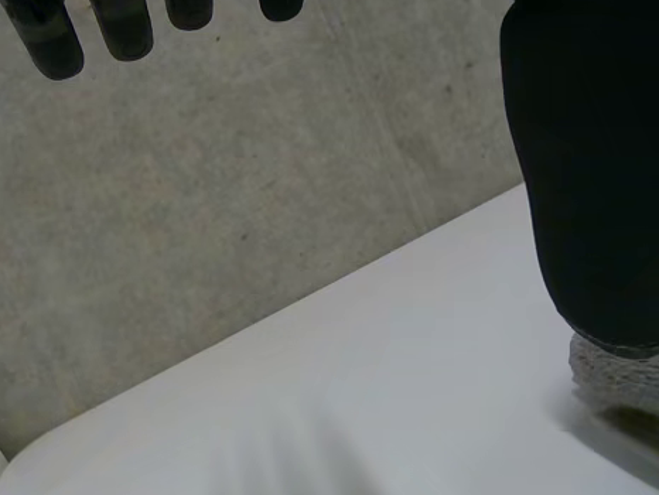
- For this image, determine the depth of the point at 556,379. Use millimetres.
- 388 mm
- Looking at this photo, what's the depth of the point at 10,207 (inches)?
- 23.1 in
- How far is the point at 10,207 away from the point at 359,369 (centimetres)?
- 41.6 cm
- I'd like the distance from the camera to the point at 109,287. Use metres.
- 0.627 m
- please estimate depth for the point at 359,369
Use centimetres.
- 49.5 cm
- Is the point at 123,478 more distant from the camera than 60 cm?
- No
